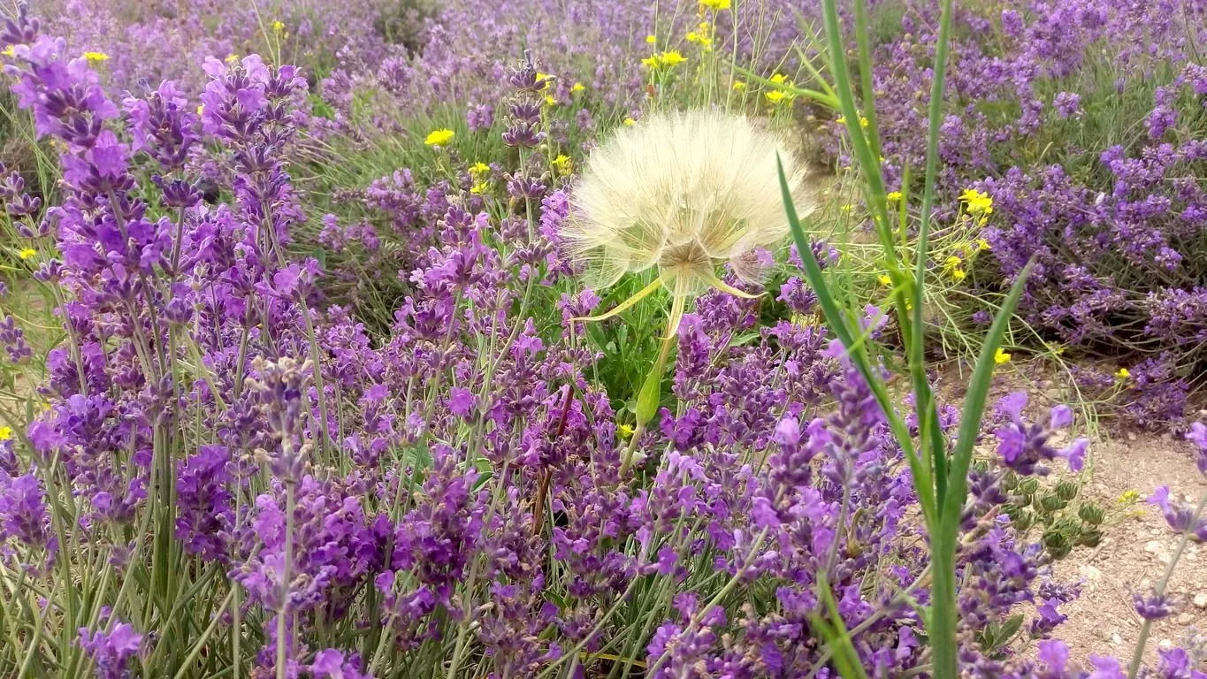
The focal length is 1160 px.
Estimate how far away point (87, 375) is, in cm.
41.8
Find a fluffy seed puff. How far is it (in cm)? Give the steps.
Location: (681, 202)
Endpoints: (565, 235), (794, 168)
Span in pixels = √((794 - 565)² + (235 - 168)²) = 239 px
Real span ≈ 9.2 cm
Distance from the camera = focal length × real span / span in pixels = 1160 × 9.2 / 239 = 44.7 cm
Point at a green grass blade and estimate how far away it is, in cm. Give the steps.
Location: (859, 354)
Endpoints: (776, 159), (935, 517)
Span in pixels = √((935 - 776)² + (517 - 159)²) = 392 px
Real span ≈ 8.5 cm
Distance from the camera = focal length × real span / span in pixels = 1160 × 8.5 / 392 = 25.2 cm
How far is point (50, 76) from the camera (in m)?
0.328
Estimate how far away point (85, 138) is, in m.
0.330
